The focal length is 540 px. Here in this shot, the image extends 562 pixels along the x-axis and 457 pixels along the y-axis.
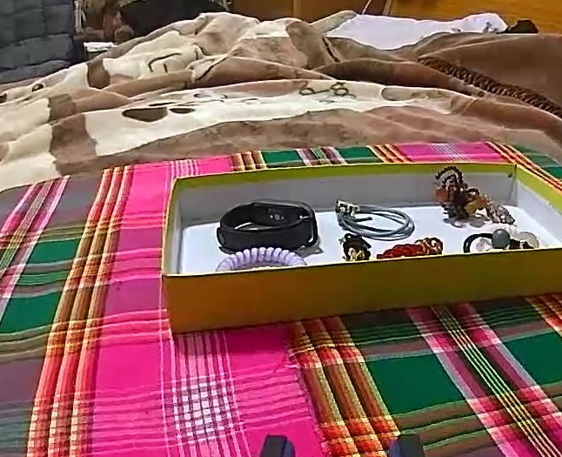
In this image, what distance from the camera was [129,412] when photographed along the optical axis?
0.221 meters

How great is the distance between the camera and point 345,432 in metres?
0.208

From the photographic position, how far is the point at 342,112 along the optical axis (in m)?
0.913

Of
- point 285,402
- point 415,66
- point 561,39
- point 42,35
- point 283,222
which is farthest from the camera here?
point 42,35

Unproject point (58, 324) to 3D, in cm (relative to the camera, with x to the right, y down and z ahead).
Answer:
(-12.8, 5.0, 28.3)

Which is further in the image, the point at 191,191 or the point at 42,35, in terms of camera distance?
the point at 42,35

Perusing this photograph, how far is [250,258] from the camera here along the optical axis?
33.1 cm

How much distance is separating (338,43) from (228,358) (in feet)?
4.998

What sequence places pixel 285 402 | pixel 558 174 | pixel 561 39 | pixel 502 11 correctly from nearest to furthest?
pixel 285 402 < pixel 558 174 < pixel 561 39 < pixel 502 11

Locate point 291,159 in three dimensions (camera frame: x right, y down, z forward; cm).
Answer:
(1.0, -6.7, 52.2)

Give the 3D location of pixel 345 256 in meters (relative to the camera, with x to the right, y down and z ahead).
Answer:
(0.040, 0.017, 0.329)

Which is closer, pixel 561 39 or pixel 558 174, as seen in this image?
pixel 558 174

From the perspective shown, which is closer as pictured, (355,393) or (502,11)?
(355,393)

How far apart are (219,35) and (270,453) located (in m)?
1.506

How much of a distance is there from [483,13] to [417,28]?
246 mm

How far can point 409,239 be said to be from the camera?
1.182ft

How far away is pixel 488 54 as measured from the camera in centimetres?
105.6

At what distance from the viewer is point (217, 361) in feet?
0.828

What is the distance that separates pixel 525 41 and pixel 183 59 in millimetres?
862

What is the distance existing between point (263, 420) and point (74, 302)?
0.152m

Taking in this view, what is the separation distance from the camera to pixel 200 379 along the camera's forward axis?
0.241 m

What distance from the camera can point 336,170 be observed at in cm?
41.0

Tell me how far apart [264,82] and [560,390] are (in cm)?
102.5
